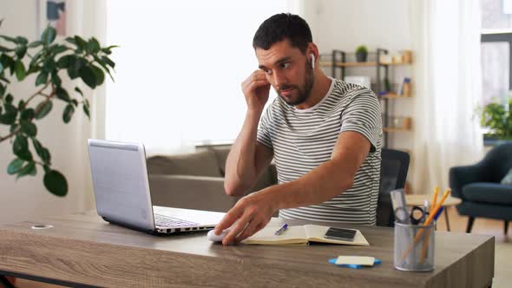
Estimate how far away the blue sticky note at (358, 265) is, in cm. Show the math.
Edge pixels: (328, 262), (381, 262)
Physical size across the line of sight ~ 10.3 cm
Size in pixels = 381 - 328 = 53 px
Focal length ~ 690 px
Distance from the camera = focal length * physical size / size in pixels = 690 * 10.3 / 53 = 134.1 cm
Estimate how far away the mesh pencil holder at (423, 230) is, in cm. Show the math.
Edge pixels: (438, 187), (403, 260)
Physical size across the line of sight ~ 15.2 cm
Size in pixels = sqrt((438 - 403)**2 + (260 - 187)**2) = 81 px
Distance from the camera = focal length * physical size / size in pixels = 690 * 15.2 / 81 = 129.5 cm
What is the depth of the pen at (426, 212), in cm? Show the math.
Edge pixels: (427, 200), (424, 222)
Physical size across the line of sight ~ 4.3 cm
Size in pixels = sqrt((427 - 424)**2 + (222 - 200)**2) = 22 px
Distance from the camera = focal length * physical size / size in pixels = 690 * 4.3 / 22 = 134.9 cm
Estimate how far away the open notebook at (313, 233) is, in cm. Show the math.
Edge pixels: (241, 241), (368, 242)
Physical size across the line of sight ~ 29.7 cm
Size in pixels = sqrt((368 - 241)**2 + (242 - 241)**2) = 127 px
Distance from the camera = focal length * physical size / size in pixels = 690 * 29.7 / 127 = 161.4 cm
